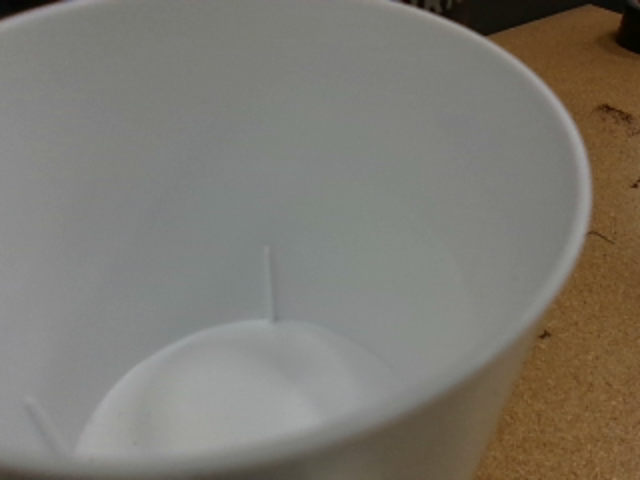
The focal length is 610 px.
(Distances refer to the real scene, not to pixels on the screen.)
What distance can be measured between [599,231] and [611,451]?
0.649 feet

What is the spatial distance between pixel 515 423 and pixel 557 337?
0.075 meters

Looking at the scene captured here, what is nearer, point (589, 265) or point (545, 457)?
point (545, 457)

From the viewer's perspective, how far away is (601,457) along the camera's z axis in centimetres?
31.8

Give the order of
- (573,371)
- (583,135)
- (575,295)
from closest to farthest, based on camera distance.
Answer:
(573,371) → (575,295) → (583,135)

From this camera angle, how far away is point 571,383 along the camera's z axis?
0.355m

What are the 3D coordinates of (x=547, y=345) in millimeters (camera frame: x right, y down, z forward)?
(133, 65, 378)

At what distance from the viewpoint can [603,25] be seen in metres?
0.821

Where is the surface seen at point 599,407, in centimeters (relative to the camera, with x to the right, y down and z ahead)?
(14.9, 9.3, 34.3)

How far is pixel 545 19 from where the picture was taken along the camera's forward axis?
83.6cm

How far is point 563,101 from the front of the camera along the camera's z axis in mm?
642

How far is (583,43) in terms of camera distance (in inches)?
30.38

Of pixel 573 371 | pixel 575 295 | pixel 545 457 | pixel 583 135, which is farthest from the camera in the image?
pixel 583 135

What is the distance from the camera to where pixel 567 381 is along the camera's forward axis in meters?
0.357

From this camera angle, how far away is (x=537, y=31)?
80.3cm

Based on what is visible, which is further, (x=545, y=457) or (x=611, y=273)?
(x=611, y=273)

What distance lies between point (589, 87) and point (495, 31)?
0.607 feet

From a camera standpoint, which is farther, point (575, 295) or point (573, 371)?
point (575, 295)

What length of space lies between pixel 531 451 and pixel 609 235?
212 millimetres

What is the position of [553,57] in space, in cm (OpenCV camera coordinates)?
(26.6, -21.8, 73.6)

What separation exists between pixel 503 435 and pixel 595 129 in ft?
1.242

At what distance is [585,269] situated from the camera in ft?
1.424

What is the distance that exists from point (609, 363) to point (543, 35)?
21.77 inches
